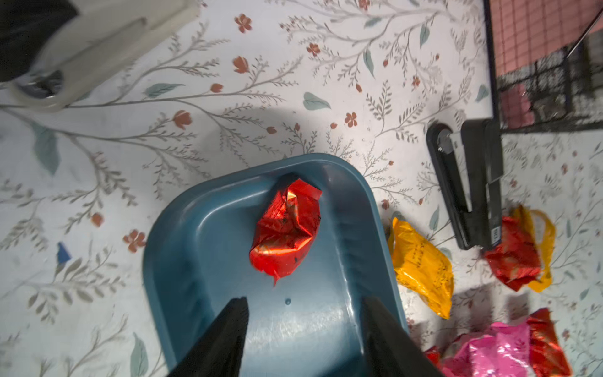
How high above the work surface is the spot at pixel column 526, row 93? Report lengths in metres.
About 0.035 m.
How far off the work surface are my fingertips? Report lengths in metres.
About 0.119 m.
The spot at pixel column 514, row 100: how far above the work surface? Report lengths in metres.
About 0.024 m.
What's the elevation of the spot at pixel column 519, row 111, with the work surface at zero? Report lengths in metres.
About 0.026 m.
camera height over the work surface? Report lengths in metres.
About 0.212 m.
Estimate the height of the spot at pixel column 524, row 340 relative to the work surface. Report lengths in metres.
About 0.042 m.
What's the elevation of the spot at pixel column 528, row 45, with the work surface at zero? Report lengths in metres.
About 0.044 m.
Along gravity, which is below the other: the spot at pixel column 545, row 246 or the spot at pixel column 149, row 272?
The spot at pixel column 545, row 246.
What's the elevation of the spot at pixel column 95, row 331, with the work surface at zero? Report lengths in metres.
About 0.000 m.
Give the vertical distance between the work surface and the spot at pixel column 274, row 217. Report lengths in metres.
About 0.023 m.
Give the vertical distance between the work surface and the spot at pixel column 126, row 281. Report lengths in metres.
About 0.000 m.
